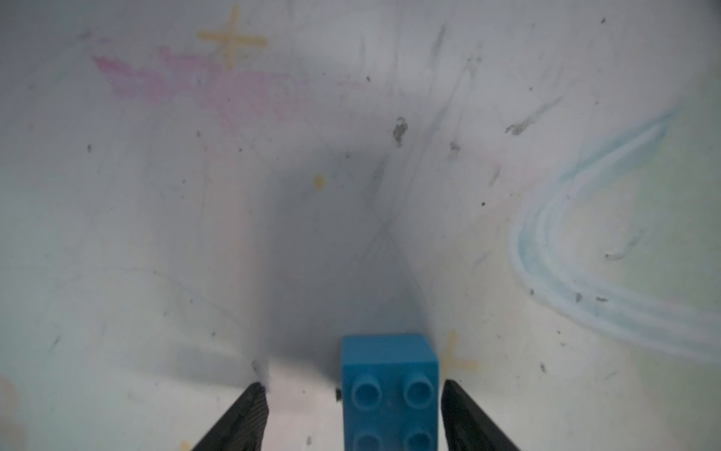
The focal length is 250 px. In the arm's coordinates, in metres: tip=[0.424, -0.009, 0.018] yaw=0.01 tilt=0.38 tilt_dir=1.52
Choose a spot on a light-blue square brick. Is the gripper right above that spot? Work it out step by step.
Light-blue square brick: at (389, 390)
Spot straight below the gripper: (353, 384)
Offset right in the image ≈ 0.012 m
Offset up in the image ≈ 0.006 m (measured parallel to the ground, though from here the point appears below the landing spot)
Image right, in the arm's axes = (cos(yaw), sin(yaw)) = (cos(0.01), sin(0.01)) = (1.000, 0.010)
Image up, in the arm's axes = (-sin(yaw), cos(yaw)) = (-0.010, 1.000)
Move = offset right × image right + offset up × image up = 0.012 × (1.000, 0.010) + 0.006 × (-0.010, 1.000) = (0.012, 0.006) m
Target = tip + move = (0.424, -0.009) + (0.012, 0.006) = (0.436, -0.003) m
Distance to move = √(0.012² + 0.006²) = 0.013 m
Lined up (within 0.02 m)? 0.013 < 0.02, so yes
